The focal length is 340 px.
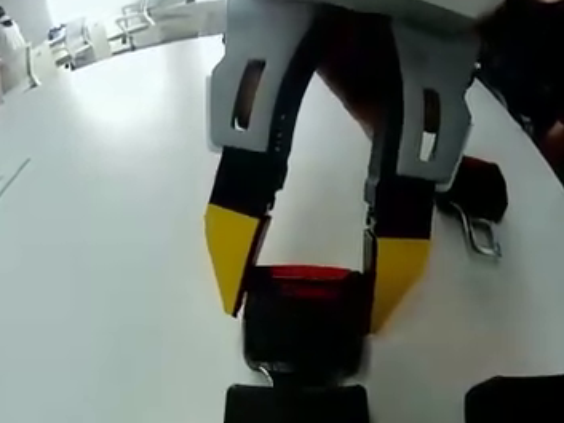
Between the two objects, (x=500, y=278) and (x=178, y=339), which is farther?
(x=500, y=278)

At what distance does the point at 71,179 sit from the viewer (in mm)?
253

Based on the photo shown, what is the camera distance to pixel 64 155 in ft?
0.956

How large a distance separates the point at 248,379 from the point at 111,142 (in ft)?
0.860

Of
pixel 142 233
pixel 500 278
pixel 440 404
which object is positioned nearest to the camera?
pixel 440 404

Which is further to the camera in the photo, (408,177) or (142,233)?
(142,233)

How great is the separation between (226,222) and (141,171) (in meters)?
0.153

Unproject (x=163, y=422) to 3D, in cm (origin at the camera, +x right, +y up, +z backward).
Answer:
(-5.0, -8.3, -11.2)

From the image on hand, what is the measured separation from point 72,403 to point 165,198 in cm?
13.9

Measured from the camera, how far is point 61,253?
0.620 ft

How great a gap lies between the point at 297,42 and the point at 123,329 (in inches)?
5.79

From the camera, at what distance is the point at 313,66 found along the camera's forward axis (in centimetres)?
13.0

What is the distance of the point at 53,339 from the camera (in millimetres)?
142

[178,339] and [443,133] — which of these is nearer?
[443,133]

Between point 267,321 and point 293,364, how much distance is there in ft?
0.063

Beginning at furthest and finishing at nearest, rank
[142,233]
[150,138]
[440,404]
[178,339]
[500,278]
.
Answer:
[150,138] > [142,233] > [500,278] > [178,339] > [440,404]

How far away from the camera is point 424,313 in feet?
0.482

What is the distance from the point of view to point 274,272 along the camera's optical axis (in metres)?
0.134

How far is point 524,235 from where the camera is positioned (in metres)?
0.187

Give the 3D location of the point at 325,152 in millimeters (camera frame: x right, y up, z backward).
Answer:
(31, 45, -248)

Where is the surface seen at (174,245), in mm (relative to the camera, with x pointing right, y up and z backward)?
(-61, -17, -185)

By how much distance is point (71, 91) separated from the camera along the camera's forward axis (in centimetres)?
47.2

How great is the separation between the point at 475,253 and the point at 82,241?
9.65 inches
